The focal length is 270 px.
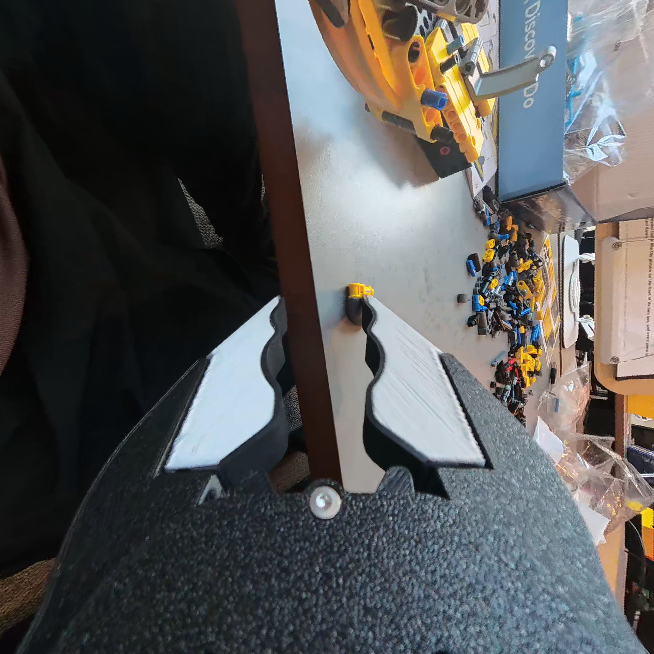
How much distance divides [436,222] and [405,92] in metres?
0.13

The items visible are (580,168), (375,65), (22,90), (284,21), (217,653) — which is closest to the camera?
(217,653)

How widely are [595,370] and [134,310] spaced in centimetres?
69.0

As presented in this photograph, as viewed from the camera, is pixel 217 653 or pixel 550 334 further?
pixel 550 334

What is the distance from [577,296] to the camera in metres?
0.59

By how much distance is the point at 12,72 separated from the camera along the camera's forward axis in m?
0.15

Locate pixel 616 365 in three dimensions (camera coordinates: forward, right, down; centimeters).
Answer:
(47.8, 50.3, 6.7)

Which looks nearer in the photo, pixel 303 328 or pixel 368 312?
pixel 368 312

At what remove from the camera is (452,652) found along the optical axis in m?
0.04

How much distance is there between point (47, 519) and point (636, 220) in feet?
2.40

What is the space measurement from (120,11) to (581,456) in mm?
753

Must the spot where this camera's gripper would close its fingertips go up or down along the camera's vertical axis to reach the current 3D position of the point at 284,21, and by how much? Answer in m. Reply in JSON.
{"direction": "up", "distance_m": 0.125}

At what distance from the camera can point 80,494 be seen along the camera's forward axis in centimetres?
14.3

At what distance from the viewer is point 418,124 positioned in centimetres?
11.2

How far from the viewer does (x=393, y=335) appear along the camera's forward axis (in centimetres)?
10.6

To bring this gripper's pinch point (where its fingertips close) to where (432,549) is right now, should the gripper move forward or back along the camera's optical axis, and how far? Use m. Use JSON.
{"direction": "back", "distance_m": 0.107}

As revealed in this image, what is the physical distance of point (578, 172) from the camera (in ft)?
1.20

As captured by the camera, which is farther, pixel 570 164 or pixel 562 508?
pixel 570 164

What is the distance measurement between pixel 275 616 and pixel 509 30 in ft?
1.51

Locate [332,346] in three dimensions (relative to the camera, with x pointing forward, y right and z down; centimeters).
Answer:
(14.8, 0.3, 1.1)

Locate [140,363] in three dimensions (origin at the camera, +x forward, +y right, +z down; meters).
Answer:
(0.156, -0.106, 0.021)

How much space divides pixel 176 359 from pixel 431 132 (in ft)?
0.58

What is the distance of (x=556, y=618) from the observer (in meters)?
0.04

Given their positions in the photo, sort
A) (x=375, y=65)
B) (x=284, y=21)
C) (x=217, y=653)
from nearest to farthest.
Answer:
1. (x=217, y=653)
2. (x=375, y=65)
3. (x=284, y=21)

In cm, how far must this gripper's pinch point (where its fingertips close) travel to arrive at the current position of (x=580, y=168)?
44.3

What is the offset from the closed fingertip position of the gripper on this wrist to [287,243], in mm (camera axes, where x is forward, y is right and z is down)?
(-7, -20, -31)

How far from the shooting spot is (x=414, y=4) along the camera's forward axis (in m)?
0.08
